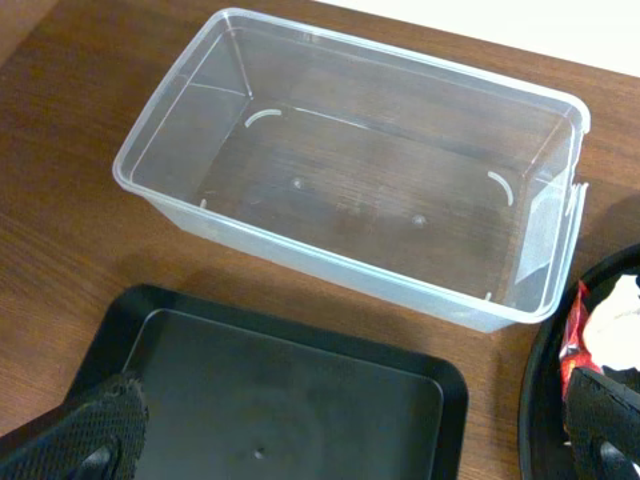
Q: In 3D, how far are the fingertips from the shallow black tray at pixel (287, 400) (m)? Leave out the unit.
A: 0.257
